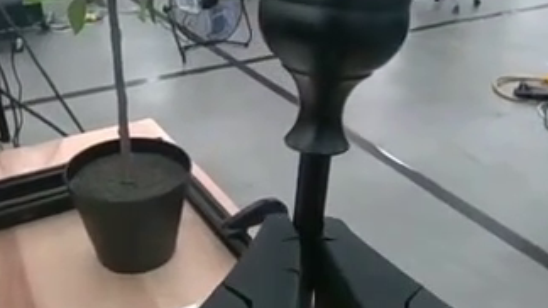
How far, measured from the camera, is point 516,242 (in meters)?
2.012

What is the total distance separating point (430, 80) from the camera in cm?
335.9

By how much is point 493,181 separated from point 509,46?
1965 mm

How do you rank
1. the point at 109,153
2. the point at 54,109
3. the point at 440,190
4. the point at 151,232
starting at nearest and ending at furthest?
the point at 151,232 → the point at 109,153 → the point at 440,190 → the point at 54,109

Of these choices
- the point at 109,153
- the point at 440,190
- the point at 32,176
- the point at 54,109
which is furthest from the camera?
the point at 54,109

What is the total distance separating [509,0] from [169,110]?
137.58 inches

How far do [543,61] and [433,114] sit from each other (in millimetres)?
1271

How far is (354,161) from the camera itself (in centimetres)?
248.1

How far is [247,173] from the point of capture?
2.353 m

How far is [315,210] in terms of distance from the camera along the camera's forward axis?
0.100 meters

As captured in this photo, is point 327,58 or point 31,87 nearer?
point 327,58

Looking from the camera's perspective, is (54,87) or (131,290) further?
(54,87)

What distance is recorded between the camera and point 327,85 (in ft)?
0.299

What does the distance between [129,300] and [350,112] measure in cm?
250.6

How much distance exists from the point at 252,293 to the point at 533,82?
3645 millimetres

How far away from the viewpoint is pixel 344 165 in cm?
244.6

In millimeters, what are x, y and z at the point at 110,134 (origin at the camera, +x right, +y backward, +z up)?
(-238, -792, 28)

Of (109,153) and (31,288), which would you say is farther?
(109,153)

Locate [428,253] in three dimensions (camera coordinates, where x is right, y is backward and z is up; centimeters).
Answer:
(53.7, -194.1, -34.5)

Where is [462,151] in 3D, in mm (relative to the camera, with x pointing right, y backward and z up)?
(877, -2599, 12)

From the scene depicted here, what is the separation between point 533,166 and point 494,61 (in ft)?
4.568

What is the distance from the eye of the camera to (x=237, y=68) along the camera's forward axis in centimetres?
340.5

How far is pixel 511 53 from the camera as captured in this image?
3.826 meters
